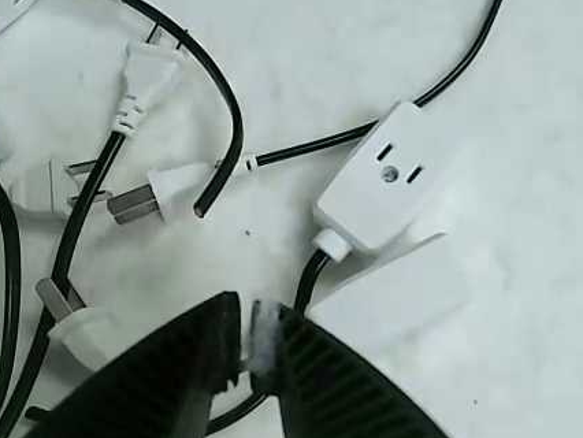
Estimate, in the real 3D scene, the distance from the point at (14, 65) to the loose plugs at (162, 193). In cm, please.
10.1cm
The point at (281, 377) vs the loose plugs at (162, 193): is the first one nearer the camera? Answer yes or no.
Yes
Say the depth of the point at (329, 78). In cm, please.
24.2cm
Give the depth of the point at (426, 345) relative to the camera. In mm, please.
202mm
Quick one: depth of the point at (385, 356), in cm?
20.2cm
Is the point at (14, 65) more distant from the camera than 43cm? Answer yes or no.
No
